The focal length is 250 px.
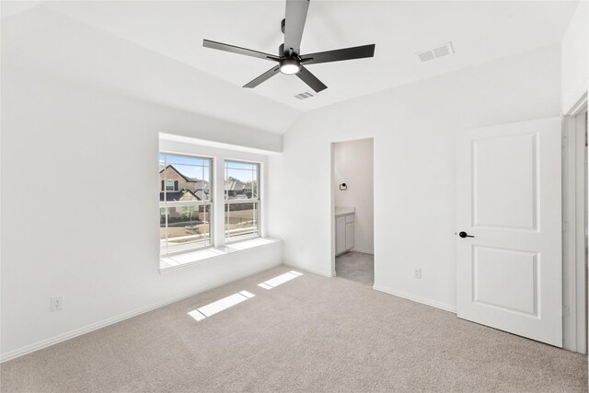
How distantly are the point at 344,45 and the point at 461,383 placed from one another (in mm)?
2872

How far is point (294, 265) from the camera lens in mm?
4602

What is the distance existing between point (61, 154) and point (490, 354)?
4.24 meters

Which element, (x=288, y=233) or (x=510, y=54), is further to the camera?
(x=288, y=233)

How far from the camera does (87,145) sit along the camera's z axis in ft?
8.42

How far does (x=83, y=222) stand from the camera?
8.34 ft

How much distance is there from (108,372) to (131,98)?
8.69ft

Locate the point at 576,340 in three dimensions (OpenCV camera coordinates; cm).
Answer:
(242, 123, 219)

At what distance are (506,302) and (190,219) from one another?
402 centimetres

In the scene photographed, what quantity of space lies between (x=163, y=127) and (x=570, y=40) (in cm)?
402

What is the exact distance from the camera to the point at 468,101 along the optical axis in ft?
9.18

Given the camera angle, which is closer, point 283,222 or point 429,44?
point 429,44

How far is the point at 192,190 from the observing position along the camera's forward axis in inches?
156

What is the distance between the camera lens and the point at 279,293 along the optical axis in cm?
345

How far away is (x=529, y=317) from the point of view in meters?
2.36

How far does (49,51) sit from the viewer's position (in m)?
2.12

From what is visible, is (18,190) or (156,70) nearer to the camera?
(18,190)

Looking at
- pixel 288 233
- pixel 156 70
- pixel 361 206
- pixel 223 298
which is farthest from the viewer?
pixel 361 206

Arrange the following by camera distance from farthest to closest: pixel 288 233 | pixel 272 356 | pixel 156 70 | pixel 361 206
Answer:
pixel 361 206 > pixel 288 233 > pixel 156 70 > pixel 272 356

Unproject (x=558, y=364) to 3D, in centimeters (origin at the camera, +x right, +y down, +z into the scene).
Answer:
(210, 134, 203)

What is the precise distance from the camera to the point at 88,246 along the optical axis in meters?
2.58

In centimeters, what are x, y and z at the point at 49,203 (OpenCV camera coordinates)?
(-226, 7, 234)

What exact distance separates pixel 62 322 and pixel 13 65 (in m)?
2.31
